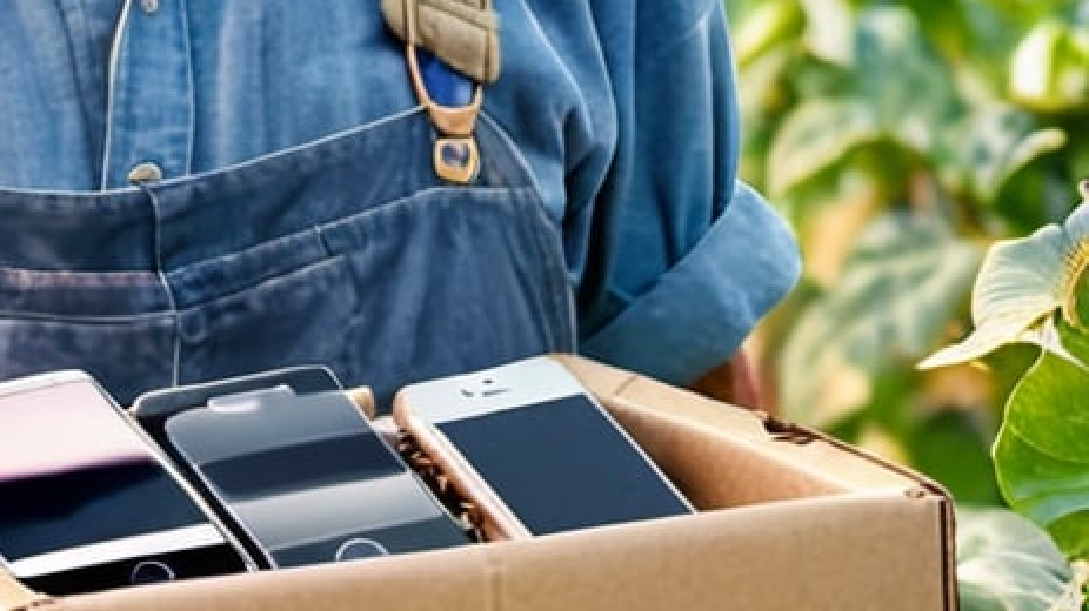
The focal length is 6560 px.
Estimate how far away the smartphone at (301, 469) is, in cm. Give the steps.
Edge pixels: (132, 413), (470, 540)
Real size across the line of sight ~ 10.2 cm
Apparent size = sqrt((470 - 132)**2 + (540 - 413)**2) = 361 px
Distance from the camera = focal length * real size / apparent size = 6560 * 10.2 / 361 = 185.4 cm
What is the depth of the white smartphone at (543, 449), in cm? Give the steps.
Edge pixels: (395, 400), (692, 509)
Real size across the line of sight ~ 9.1 cm
Apparent size = sqrt((692 - 395)**2 + (509 - 400)**2) = 316 px
Distance from the camera = focal length * real size / apparent size = 6560 * 9.1 / 316 = 188.9 cm
